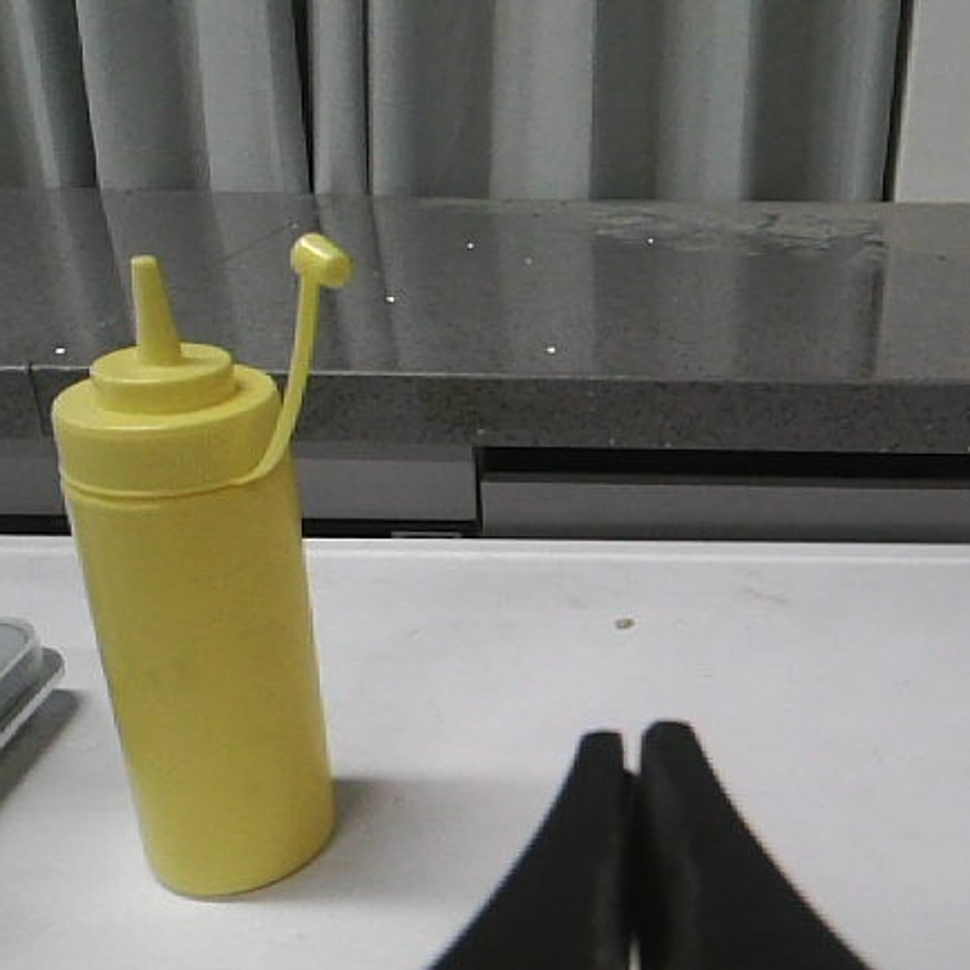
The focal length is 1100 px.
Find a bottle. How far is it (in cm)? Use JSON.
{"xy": [197, 649], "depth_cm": 32.3}
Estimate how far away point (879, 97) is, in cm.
113.8
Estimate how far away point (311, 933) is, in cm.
34.9
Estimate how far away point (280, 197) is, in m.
1.105
